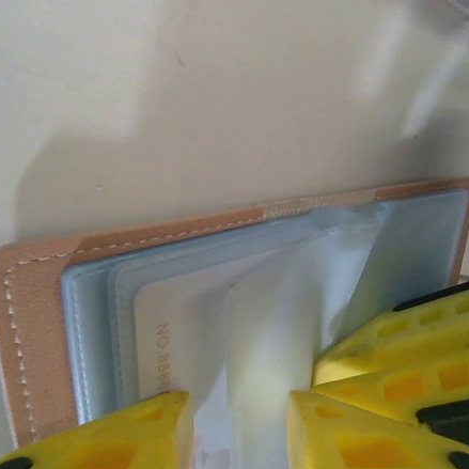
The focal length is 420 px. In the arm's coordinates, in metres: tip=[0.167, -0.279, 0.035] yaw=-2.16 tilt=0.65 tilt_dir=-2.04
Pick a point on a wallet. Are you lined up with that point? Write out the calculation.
Wallet: pixel (218, 307)
Where the gripper would land, going straight down: (213, 388)
Error right in the image ≈ 0.002 m
Error up in the image ≈ 0.021 m
Image right, in the arm's axes = (cos(yaw), sin(yaw)) = (cos(-2.16), sin(-2.16)) = (-0.556, -0.831)
Image up, in the arm's axes = (-sin(yaw), cos(yaw)) = (0.831, -0.556)
Move = error right * image right + error up * image up = 0.002 * (-0.556, -0.831) + 0.021 * (0.831, -0.556) = (0.016, -0.013) m
Target = tip + move = (0.167, -0.279) + (0.016, -0.013) = (0.183, -0.292) m
Length of the move = sqrt(0.016^2 + (-0.013)^2) = 0.021 m
Lined up (within 0.02 m)? 0.021 >= 0.02, so no
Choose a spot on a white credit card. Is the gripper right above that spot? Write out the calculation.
White credit card: pixel (181, 335)
Where the gripper would land, going straight down: (213, 388)
Error right in the image ≈ -0.008 m
Error up in the image ≈ 0.017 m
Image right, in the arm's axes = (cos(yaw), sin(yaw)) = (cos(-2.16), sin(-2.16)) = (-0.556, -0.831)
Image up, in the arm's axes = (-sin(yaw), cos(yaw)) = (0.831, -0.556)
Move = error right * image right + error up * image up = -0.008 * (-0.556, -0.831) + 0.017 * (0.831, -0.556) = (0.019, -0.003) m
Target = tip + move = (0.167, -0.279) + (0.019, -0.003) = (0.186, -0.282) m
Length of the move = sqrt(0.019^2 + (-0.003)^2) = 0.019 m
Lined up (within 0.02 m)? 0.019 < 0.02, so yes
